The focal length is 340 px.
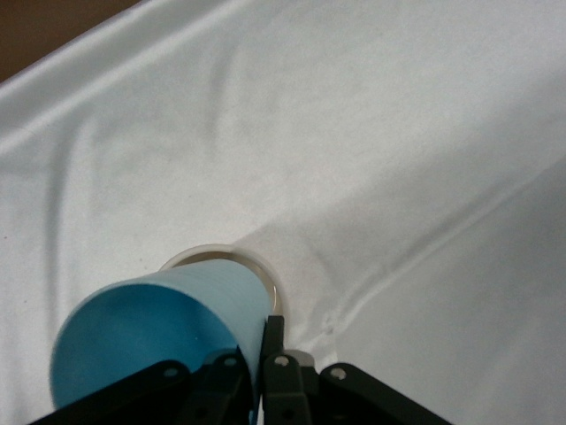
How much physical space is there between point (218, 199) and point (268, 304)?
0.14 meters

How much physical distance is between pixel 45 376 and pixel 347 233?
0.29 meters

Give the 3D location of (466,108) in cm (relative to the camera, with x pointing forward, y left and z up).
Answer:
(31.3, -16.6, 9.9)

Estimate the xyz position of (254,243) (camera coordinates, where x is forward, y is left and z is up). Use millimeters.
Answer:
(303, 28, -24)

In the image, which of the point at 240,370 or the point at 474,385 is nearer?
the point at 240,370

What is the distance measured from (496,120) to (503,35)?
0.08 meters

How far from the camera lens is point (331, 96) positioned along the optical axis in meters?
0.31

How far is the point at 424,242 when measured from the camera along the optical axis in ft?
1.00

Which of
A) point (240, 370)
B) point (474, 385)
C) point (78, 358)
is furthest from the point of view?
point (474, 385)

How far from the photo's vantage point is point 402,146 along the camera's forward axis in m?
0.31

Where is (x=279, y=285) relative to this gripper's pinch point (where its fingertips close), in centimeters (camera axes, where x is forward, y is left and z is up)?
(13.6, -0.4, 0.2)

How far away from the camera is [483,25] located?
12.55 inches

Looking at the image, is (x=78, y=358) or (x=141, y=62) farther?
(x=141, y=62)

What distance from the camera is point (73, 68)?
1.012 ft

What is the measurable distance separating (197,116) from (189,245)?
0.384ft

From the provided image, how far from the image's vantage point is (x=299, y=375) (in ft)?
0.37

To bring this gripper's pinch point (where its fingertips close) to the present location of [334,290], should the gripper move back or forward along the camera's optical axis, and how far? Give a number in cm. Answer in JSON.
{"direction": "forward", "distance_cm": 13.6}

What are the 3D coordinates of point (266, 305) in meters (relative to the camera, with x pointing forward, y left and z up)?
(0.185, 0.010, -0.048)

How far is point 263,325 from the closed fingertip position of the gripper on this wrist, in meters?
0.02

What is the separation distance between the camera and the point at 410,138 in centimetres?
31.0

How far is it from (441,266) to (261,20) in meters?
0.28

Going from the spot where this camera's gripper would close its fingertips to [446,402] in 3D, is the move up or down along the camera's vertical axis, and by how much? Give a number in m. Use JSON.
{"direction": "down", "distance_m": 0.099}

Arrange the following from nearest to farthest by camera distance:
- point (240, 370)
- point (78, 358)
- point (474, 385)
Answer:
point (240, 370), point (78, 358), point (474, 385)

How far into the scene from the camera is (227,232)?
0.996ft

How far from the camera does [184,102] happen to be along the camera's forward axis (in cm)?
31.2
